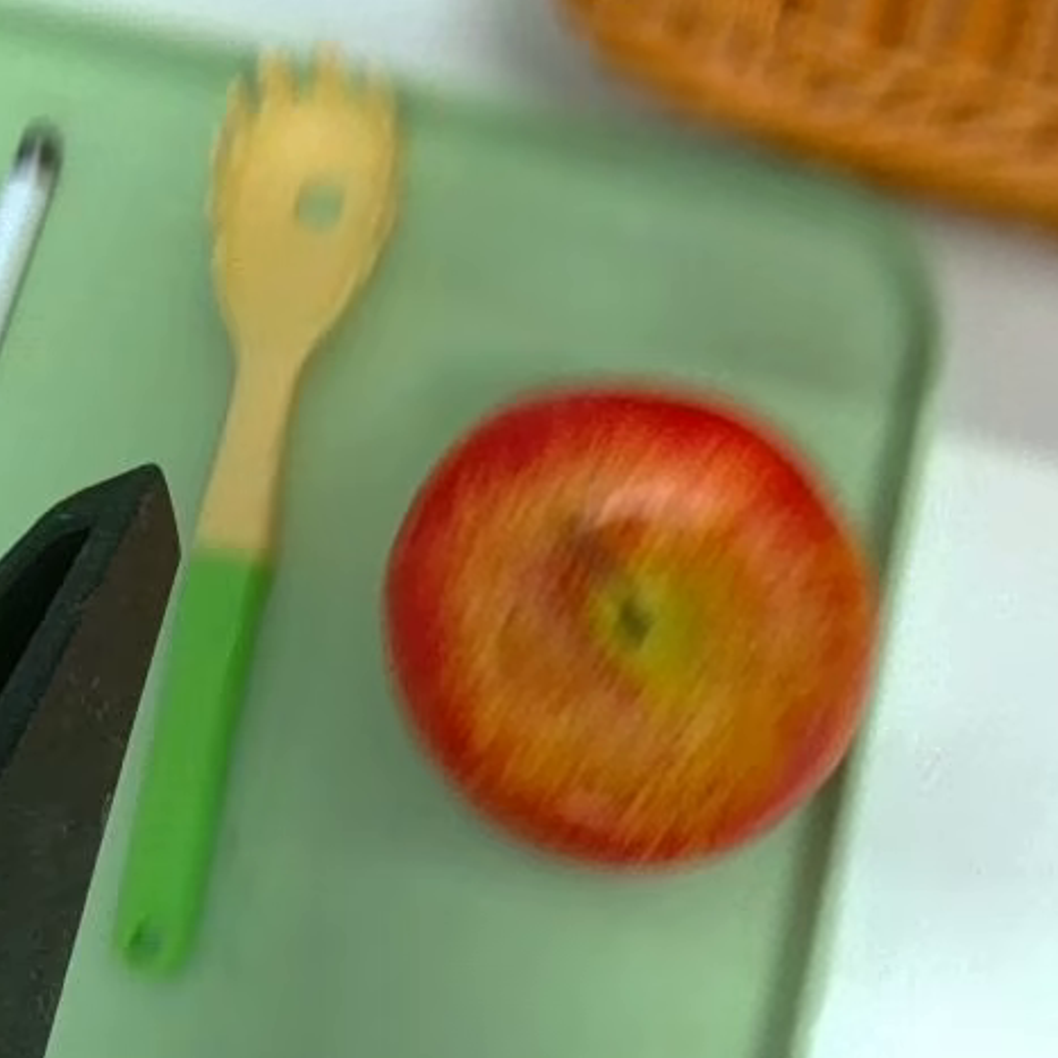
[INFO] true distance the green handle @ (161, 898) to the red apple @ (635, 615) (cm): 11.1
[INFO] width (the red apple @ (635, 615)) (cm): 7.3
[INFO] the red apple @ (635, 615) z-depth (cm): 21.5
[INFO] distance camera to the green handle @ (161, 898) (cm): 26.5
